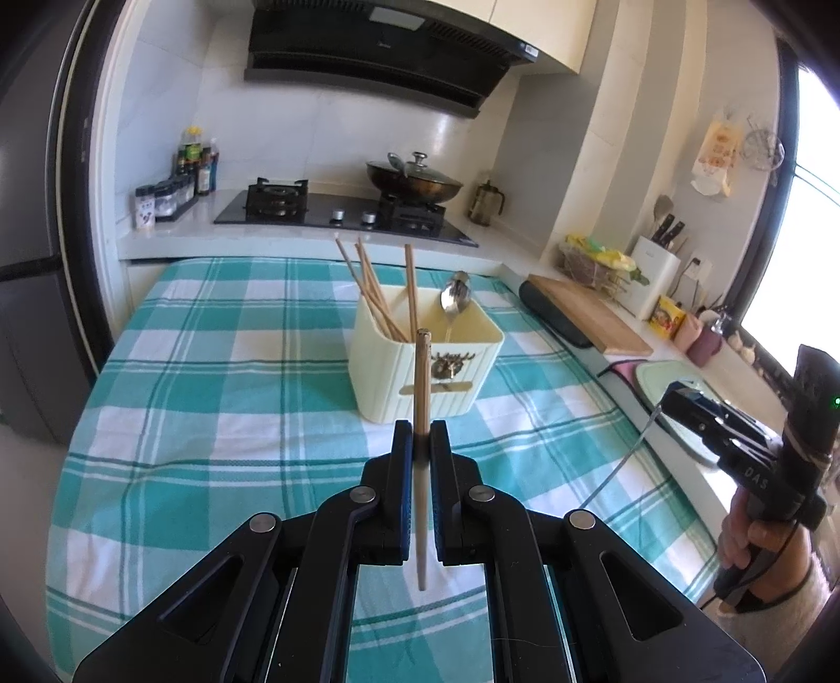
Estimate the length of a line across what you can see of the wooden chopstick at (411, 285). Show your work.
True size ≈ 12.6 cm
Endpoints: (409, 244), (414, 335)
Size in pixels = √((414 − 409)² + (335 − 244)²) = 91 px
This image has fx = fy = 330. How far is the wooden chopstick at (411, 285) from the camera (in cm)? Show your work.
Distance = focal length × true size ÷ size in pixels = 330 × 12.6 ÷ 91 = 45.7 cm
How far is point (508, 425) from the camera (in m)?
0.435
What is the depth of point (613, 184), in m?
0.882
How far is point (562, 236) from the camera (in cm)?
98.8
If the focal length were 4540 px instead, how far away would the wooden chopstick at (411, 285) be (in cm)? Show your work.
Distance = focal length × true size ÷ size in pixels = 4540 × 12.6 ÷ 91 = 628.6 cm
